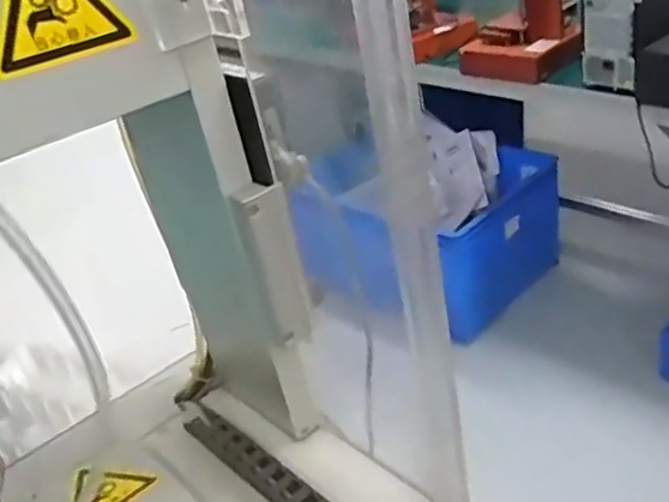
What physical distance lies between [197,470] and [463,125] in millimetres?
1856

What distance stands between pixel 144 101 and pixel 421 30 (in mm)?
1568

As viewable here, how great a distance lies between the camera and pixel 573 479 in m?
1.945

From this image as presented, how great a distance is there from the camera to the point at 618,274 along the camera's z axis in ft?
6.716

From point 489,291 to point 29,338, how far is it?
1248 millimetres

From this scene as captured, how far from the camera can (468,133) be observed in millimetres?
2270

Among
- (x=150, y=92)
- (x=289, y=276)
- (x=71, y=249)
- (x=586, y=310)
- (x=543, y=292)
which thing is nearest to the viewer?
(x=150, y=92)

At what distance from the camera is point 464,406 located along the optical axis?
2.052 metres

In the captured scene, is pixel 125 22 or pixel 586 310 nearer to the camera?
pixel 125 22

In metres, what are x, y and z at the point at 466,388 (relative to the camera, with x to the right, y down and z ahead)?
(0.399, 0.412, 2.048)

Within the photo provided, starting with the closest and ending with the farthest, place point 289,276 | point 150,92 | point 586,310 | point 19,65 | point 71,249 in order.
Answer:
1. point 19,65
2. point 150,92
3. point 289,276
4. point 71,249
5. point 586,310

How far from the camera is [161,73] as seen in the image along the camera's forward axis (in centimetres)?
43.9

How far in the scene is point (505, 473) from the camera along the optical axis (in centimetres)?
203.4

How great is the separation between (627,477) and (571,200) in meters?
0.932

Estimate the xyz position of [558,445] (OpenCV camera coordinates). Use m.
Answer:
(0.649, 0.563, 1.950)

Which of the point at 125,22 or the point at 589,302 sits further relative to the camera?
the point at 589,302

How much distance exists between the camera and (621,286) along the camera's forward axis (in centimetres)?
197.9

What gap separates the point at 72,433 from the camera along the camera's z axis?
668mm

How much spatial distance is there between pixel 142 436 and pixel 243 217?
0.267 meters

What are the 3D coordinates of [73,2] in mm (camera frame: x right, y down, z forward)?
(-134, -130, 389)

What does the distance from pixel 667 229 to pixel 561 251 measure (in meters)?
0.358

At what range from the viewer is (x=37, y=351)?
1168 millimetres

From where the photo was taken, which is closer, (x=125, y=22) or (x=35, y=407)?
(x=125, y=22)
